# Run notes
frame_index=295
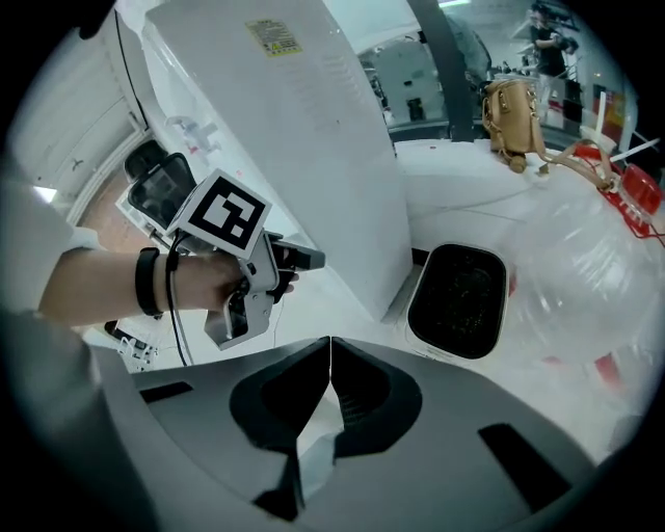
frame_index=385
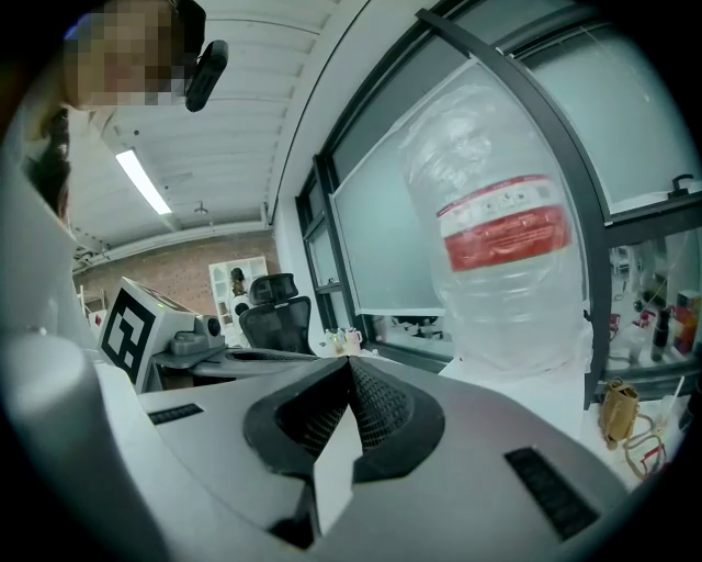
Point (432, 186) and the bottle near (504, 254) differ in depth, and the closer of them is the bottle near (504, 254).
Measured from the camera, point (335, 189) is 164.2 cm away.
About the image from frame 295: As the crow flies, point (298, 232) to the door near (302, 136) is 12.8 cm.
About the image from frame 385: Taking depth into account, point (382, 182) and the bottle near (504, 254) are 109.9 cm apart.
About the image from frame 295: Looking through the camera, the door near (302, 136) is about 15.9 cm away.
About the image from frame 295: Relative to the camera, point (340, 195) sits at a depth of 23.1 cm.
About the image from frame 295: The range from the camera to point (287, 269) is 17.8 cm.
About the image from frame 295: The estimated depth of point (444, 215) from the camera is 35.3 cm.
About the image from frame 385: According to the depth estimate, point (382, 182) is 105.6 cm from the camera.
